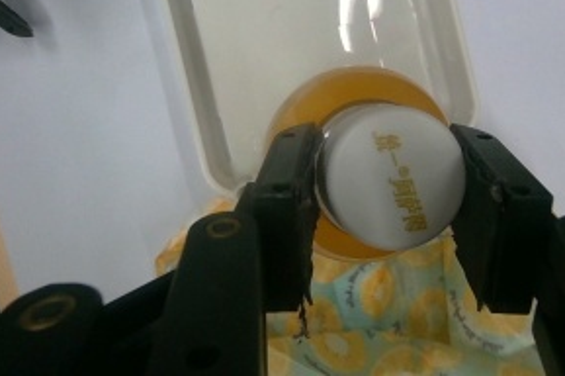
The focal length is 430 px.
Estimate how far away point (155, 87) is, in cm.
30.8
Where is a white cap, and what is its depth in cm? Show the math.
Location: (390, 163)
Edge pixels: (317, 177), (464, 177)
Apparent size = 464 - 317 = 147 px
Real size: about 3.2 cm
Distance from the camera = focal length * real size / apparent size = 430 * 3.2 / 147 = 9.4 cm
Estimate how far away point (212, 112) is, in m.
0.31
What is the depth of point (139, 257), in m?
0.31
